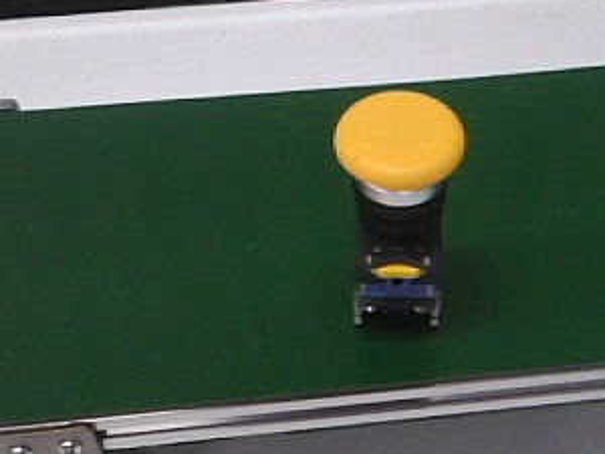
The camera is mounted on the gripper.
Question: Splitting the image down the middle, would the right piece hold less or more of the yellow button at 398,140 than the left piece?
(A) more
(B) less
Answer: A

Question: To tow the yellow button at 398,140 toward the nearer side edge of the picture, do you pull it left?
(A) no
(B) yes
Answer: A

